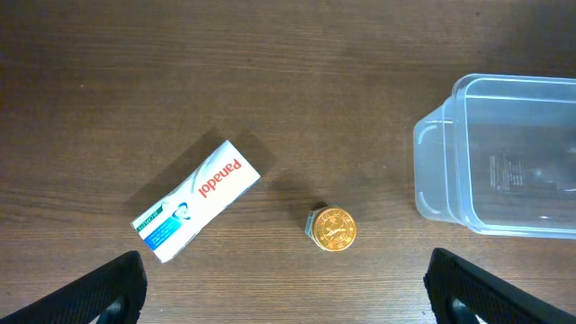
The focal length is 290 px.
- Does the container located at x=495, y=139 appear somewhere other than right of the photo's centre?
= no
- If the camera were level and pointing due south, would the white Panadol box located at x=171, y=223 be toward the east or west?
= east
